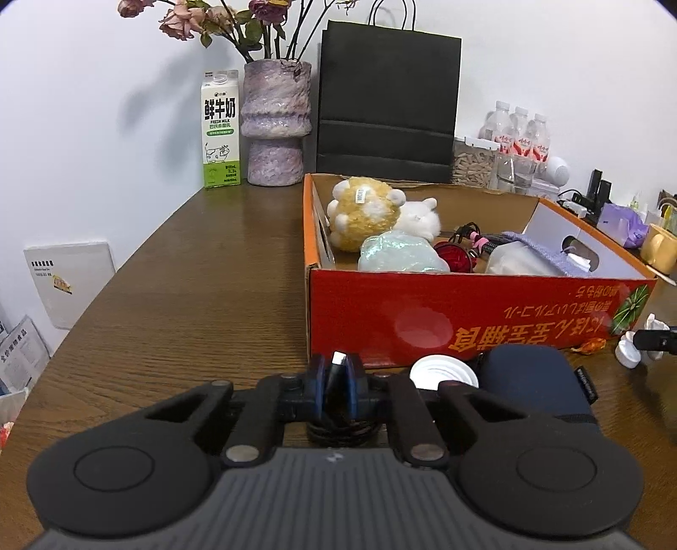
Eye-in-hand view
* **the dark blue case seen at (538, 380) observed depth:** 15.0 cm
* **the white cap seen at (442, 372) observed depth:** 17.4 cm
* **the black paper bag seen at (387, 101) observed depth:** 50.2 cm
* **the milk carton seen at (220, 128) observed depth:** 51.6 cm
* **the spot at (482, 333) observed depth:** 18.3 cm
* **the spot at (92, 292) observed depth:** 77.6 cm
